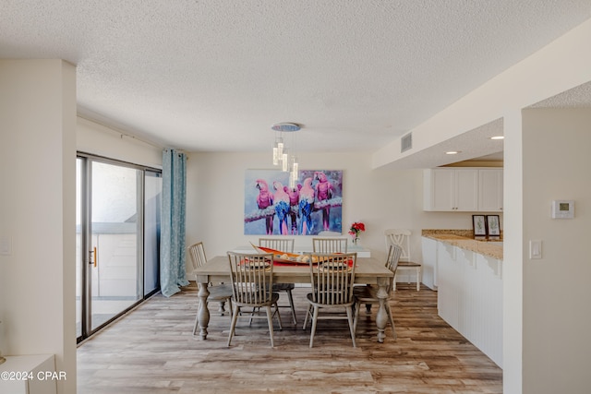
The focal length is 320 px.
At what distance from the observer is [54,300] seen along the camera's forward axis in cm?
206

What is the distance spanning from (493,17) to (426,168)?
426cm

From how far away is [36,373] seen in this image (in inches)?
74.9

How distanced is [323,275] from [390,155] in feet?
7.77

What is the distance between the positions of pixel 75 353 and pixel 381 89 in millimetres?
2910

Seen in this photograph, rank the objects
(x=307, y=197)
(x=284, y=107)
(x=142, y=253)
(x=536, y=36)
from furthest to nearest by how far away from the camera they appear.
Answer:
(x=307, y=197) > (x=142, y=253) > (x=284, y=107) > (x=536, y=36)

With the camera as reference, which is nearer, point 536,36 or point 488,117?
point 536,36

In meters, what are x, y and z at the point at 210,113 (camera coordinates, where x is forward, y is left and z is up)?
(3.28, 0.87, 0.85)

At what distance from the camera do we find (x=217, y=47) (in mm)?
1845

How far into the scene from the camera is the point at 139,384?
2.60 meters

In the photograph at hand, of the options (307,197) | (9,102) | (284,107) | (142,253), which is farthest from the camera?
(307,197)

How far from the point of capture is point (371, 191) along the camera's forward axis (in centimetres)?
586

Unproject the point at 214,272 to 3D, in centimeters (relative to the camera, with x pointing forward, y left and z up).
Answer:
(343, 86, -81)

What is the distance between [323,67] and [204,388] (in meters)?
2.56

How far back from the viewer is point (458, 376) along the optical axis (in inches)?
107

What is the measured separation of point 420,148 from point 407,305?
2297mm

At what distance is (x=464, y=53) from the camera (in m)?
1.90

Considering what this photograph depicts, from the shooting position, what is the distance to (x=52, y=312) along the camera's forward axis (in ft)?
6.79

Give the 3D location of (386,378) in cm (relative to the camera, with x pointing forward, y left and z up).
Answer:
(267, -76, -151)

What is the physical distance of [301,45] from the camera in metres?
1.82

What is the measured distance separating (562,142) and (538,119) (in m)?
0.21

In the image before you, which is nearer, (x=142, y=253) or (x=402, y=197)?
(x=142, y=253)

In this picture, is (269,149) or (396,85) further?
(269,149)
